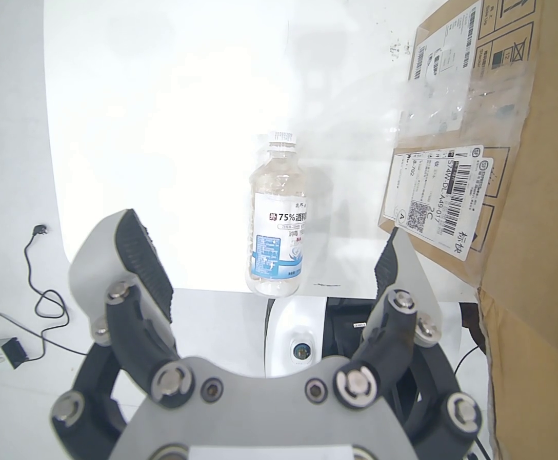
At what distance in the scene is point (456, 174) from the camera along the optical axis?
7.41 inches

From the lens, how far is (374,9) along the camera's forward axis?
0.252 metres

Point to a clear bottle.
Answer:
[278,222]

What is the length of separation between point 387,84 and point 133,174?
321mm

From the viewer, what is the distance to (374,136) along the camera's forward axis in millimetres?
290

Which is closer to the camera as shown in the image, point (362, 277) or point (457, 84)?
point (457, 84)

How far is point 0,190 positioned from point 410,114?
1.362 metres

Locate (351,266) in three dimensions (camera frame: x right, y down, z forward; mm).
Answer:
(97, 49, 338)

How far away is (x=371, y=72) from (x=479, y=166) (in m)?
0.175

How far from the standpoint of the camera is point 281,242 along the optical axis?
25.3 cm

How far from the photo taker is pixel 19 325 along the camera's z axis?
0.975m

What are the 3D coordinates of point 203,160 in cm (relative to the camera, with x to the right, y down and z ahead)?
(-9.1, -8.4, 28.9)

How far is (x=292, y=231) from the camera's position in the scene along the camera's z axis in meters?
0.253

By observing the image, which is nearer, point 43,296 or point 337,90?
point 337,90

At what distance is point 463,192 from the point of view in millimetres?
179

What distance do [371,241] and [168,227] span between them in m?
0.265

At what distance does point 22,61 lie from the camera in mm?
719

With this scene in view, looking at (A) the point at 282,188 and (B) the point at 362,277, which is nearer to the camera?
(A) the point at 282,188
